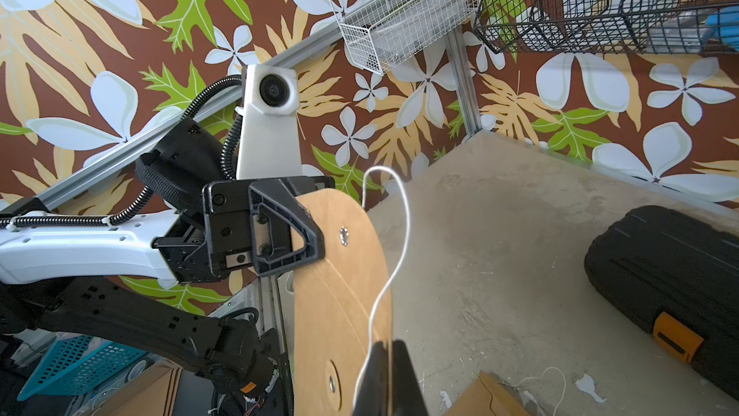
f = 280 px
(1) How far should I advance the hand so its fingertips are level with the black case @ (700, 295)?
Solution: 172 millimetres
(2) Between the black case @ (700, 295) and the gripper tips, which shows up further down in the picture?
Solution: the gripper tips
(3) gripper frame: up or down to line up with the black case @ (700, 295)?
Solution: down
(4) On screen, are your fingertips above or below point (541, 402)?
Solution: above
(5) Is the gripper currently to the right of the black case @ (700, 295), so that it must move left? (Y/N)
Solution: N
